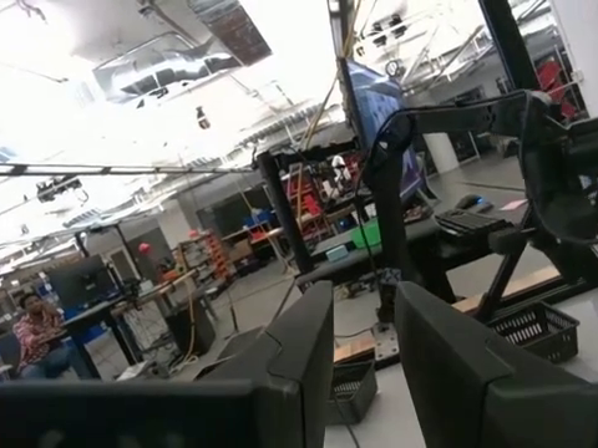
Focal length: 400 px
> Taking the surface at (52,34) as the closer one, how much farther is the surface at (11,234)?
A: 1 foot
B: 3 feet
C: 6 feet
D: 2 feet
C
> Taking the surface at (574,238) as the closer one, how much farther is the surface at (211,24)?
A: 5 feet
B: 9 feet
B
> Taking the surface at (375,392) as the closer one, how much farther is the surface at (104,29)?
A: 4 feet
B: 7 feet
B
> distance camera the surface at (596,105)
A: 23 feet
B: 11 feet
B
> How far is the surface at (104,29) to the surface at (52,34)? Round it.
1 foot.
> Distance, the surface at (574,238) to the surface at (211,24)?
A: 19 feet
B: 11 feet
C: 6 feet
B
